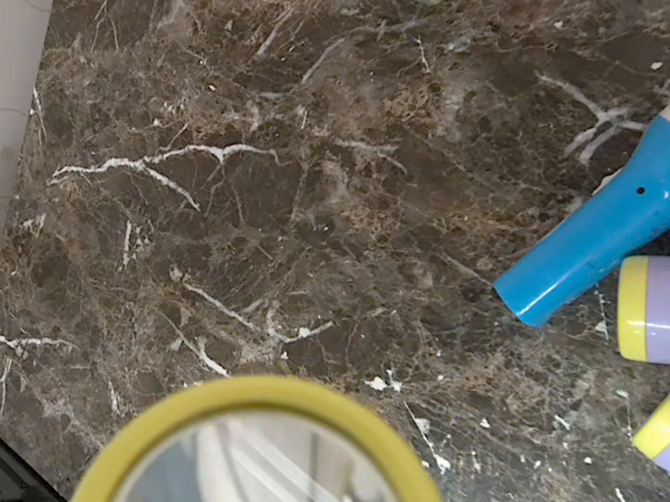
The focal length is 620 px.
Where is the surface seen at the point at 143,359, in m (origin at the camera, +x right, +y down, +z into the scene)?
(-0.169, 0.089, 0.519)

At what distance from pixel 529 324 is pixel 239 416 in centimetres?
28.5

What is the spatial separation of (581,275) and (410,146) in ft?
0.437

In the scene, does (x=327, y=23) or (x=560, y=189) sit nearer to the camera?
(x=560, y=189)

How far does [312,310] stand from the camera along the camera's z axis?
43.9 cm

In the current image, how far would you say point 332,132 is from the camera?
0.445 m

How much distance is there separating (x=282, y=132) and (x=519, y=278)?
21.0 centimetres

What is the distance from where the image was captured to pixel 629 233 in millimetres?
319

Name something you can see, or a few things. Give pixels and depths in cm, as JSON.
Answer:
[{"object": "blue flashlight", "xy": [627, 219], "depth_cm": 31.7}]

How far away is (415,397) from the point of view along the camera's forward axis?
39.5 cm

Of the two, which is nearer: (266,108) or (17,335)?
(266,108)

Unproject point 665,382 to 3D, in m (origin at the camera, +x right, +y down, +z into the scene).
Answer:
(0.154, 0.059, 0.336)

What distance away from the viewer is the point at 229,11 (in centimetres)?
51.1

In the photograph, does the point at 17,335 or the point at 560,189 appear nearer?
the point at 560,189

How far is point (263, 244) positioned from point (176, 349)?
0.118 m

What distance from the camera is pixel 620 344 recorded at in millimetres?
315

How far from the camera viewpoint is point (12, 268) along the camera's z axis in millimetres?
644

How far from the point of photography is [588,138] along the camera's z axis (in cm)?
36.4
